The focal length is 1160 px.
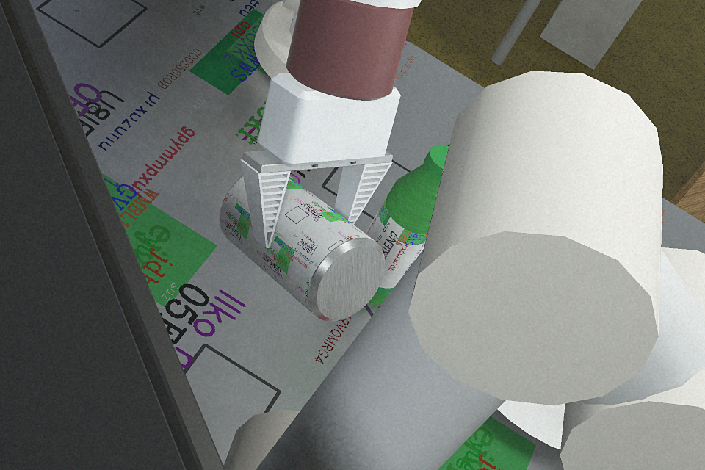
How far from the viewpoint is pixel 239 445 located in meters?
0.725

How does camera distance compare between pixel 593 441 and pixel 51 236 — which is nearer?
pixel 51 236

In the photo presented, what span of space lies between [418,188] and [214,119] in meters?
0.263

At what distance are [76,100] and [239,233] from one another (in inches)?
12.59

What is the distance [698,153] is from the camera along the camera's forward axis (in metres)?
2.636

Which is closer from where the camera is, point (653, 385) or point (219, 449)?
point (653, 385)

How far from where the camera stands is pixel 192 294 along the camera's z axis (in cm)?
97.6

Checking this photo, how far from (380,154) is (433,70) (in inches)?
20.56

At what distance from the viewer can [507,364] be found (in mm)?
490

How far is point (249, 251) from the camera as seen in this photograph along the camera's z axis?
833 millimetres

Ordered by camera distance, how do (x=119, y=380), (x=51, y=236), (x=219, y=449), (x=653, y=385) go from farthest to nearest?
(x=219, y=449) → (x=653, y=385) → (x=51, y=236) → (x=119, y=380)

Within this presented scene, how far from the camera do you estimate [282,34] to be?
3.921 ft

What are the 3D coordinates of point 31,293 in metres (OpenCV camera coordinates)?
(-0.127, 0.023, 0.457)

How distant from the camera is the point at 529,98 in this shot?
19.83 inches

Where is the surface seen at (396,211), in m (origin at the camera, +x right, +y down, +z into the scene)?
(0.037, -0.020, 0.973)

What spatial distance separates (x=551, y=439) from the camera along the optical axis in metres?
1.003

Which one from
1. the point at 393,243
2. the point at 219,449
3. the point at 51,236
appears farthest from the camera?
the point at 393,243

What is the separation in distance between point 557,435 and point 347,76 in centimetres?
42.5

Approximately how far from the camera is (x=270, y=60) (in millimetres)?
1184

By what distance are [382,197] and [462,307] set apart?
67.4 centimetres

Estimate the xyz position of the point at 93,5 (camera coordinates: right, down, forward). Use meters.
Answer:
(-0.261, -0.232, 1.167)

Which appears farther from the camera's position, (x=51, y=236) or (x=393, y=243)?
(x=393, y=243)

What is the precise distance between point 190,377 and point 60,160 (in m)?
0.529
